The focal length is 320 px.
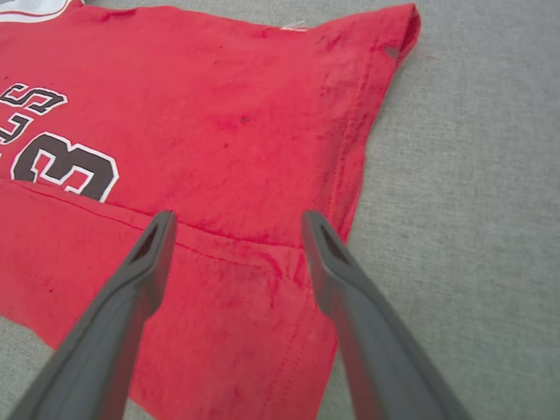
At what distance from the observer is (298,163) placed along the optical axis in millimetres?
165

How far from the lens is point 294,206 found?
0.157 metres

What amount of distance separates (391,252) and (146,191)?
133 millimetres

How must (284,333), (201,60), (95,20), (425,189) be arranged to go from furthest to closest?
(95,20), (201,60), (425,189), (284,333)

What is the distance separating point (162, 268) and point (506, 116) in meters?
0.196

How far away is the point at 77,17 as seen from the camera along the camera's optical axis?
25.7 cm

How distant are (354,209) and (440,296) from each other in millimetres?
53

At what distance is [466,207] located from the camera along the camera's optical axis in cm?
16.5

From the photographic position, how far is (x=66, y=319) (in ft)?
0.492

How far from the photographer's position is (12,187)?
0.182m

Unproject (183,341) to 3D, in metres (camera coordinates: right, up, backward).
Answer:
(-0.043, -0.059, -0.139)

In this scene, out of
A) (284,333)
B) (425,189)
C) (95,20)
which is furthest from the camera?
(95,20)

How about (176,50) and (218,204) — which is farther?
(176,50)

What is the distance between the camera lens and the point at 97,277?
0.157 m

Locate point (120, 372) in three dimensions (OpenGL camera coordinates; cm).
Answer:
(-3.2, -3.3, -6.0)

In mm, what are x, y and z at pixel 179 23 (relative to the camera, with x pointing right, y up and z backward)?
(-78, 146, -233)

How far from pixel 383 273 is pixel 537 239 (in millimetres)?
71

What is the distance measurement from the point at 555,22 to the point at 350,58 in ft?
0.494

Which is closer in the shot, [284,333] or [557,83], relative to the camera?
[284,333]

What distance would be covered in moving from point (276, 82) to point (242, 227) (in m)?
0.091

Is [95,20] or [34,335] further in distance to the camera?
[95,20]

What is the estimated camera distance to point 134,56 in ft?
0.740

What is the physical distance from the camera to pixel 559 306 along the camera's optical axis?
146 mm
